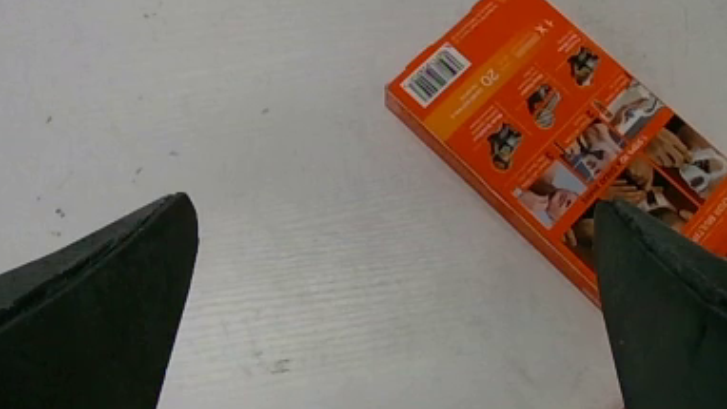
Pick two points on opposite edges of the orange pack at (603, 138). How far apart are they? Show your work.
Actual size ≈ 10.1 cm
Opposite edges: (519, 229), (650, 90)
Size in pixels = √((650 - 519)² + (229 - 90)²) = 191 px
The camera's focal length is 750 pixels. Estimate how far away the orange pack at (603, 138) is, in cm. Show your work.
Depth = focal length · actual size / size in pixels = 750 · 10.1 / 191 = 39.7 cm
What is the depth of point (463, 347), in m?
0.363
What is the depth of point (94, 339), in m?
0.102
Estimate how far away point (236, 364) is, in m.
0.354
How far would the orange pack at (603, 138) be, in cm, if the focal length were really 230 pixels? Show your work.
Depth = focal length · actual size / size in pixels = 230 · 10.1 / 191 = 12.2 cm
